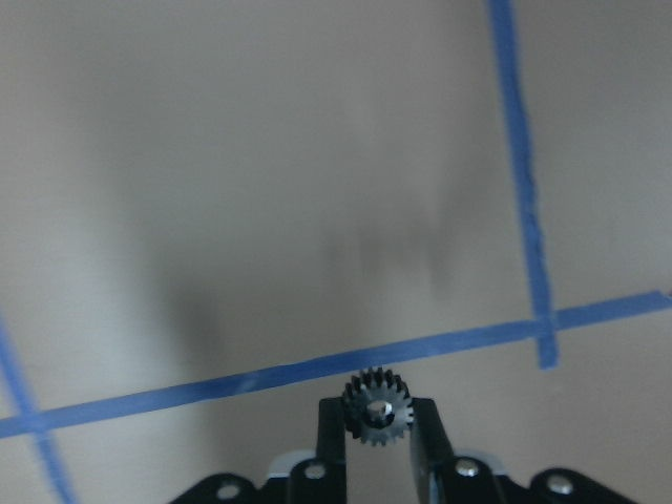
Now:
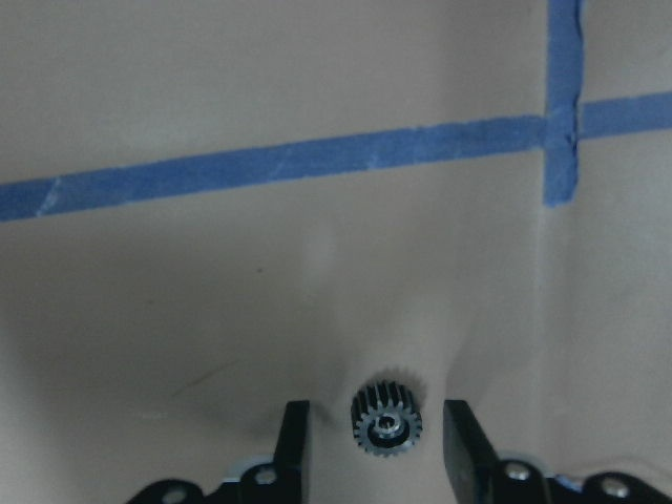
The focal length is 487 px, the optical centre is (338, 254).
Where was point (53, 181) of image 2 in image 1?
[247, 375]
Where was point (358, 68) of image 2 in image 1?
[421, 303]
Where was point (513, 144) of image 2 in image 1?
[516, 336]
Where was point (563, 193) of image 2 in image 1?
[551, 362]
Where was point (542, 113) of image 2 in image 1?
[531, 318]
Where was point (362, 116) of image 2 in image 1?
[424, 328]
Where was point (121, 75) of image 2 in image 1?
[288, 317]
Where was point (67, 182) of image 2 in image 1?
[255, 375]
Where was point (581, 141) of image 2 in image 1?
[557, 331]
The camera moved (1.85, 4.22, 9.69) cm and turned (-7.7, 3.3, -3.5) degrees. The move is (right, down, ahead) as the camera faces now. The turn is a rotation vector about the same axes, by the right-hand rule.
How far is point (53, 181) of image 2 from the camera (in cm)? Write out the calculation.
Match in image 1: (247, 375)
Lens distortion: small
Without the rotation = (247, 375) rotated by (7.7, -3.3, 3.5) degrees = (215, 302)
Disparity in x = 215 - 53 = 162 px
Pixels from centre = 215 - 338 = -123 px
Depth = (focal length × move right - pixels from centre × move ahead) / disparity = (487 × 1.85 - (-123) × 9.69) / 162 = (900.95 - (-1191.87)) / 162 = 2092.82 / 162 = 12.9 cm
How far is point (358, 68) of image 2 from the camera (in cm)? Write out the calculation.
Match in image 1: (421, 303)
Lens distortion: small
Without the rotation = (421, 303) rotated by (7.7, -3.3, 3.5) degrees = (391, 241)
Disparity in y = 241 - 68 = 173 px
Pixels from centre = 241 - 254 = -13 px
Depth = (focal length × move down - pixels from centre × move ahead) / disparity = (487 × 4.22 - (-13) × 9.69) / 173 = (2055.14 - (-125.97)) / 173 = 2181.11 / 173 = 12.6 cm
